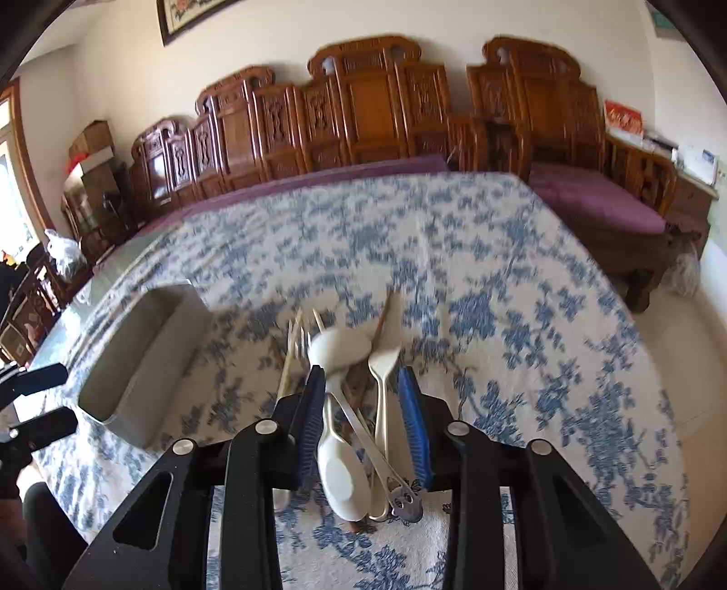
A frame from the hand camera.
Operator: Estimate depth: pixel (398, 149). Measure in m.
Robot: 1.102 m
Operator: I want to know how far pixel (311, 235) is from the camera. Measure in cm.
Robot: 44.6 cm
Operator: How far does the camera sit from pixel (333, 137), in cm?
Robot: 111.8 cm
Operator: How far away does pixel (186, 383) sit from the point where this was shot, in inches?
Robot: 10.1 in
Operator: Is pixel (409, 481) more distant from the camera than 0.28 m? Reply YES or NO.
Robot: NO
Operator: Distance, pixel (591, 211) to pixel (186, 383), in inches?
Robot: 38.7 in
